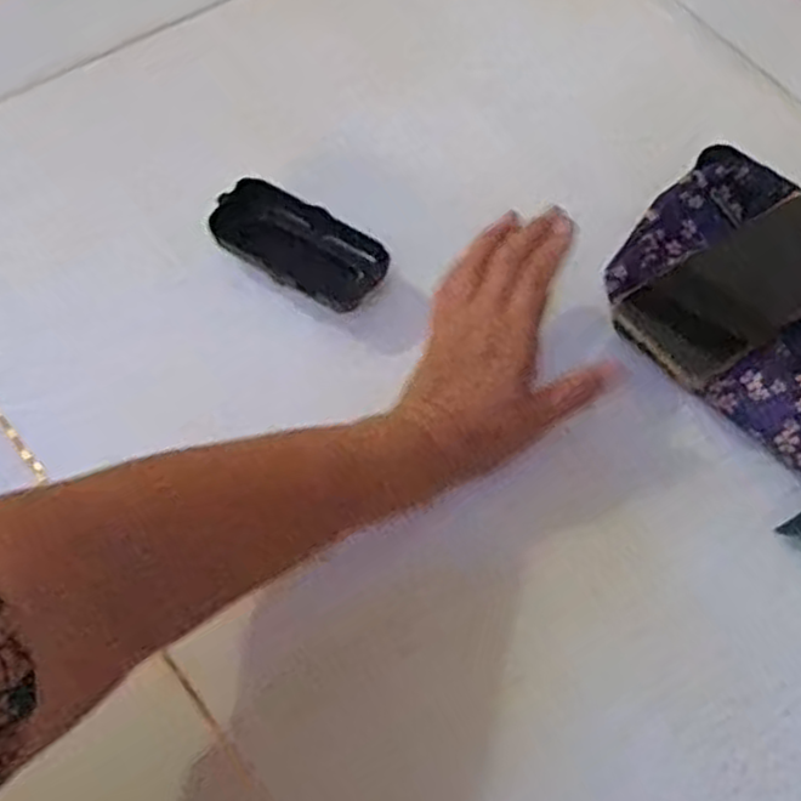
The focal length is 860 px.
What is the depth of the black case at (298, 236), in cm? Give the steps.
Opposite edges: (219, 195), (374, 289)
Actual size: about 11.2 cm
Apparent size = sqrt((374 - 219)^2 + (289 - 195)^2) = 181 px
Distance from the camera = focal length * actual size / apparent size = 860 * 11.2 / 181 = 53.2 cm
